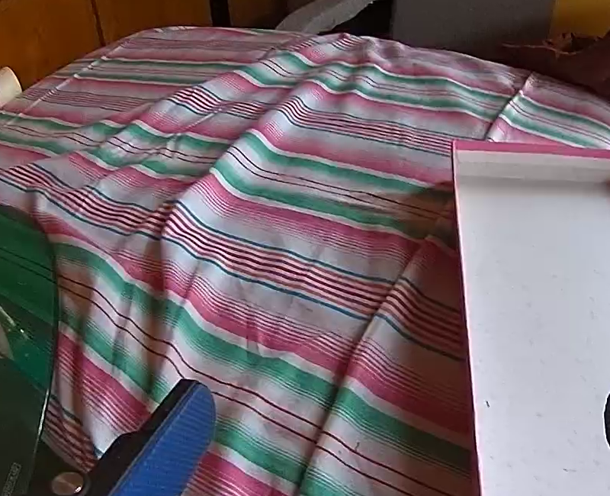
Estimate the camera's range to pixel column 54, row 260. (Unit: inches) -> Approximately 13.1 inches.
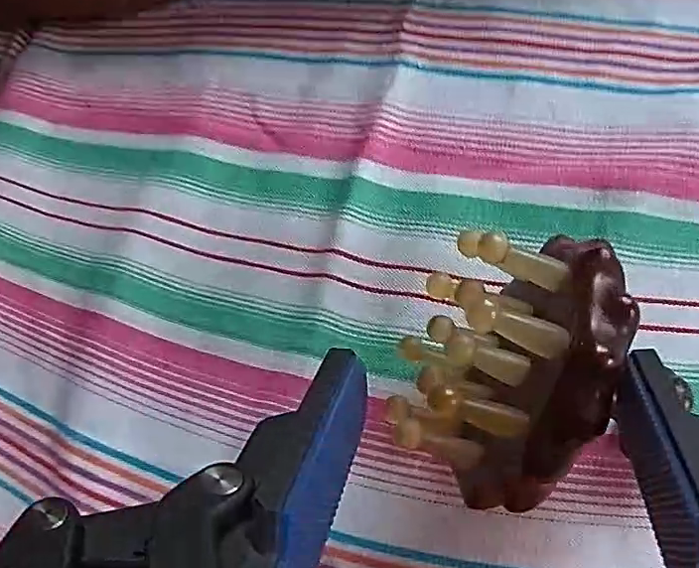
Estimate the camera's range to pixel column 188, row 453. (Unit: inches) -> Approximately 6.8 inches.
